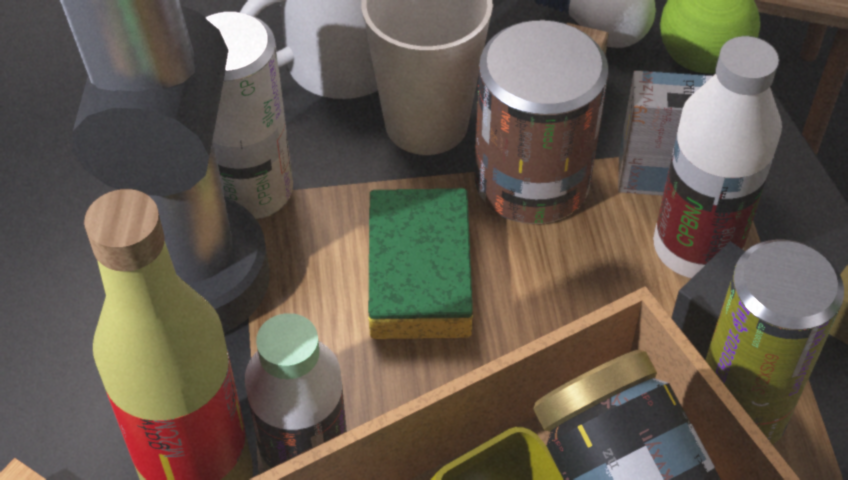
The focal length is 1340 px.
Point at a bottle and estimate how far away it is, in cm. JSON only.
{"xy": [162, 352], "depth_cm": 59.3}
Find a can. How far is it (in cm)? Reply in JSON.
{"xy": [538, 120], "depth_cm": 75.4}
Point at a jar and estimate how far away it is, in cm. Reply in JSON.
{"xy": [622, 426], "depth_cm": 59.8}
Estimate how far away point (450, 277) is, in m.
0.778
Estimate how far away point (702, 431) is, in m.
0.710
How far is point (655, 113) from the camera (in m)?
0.788
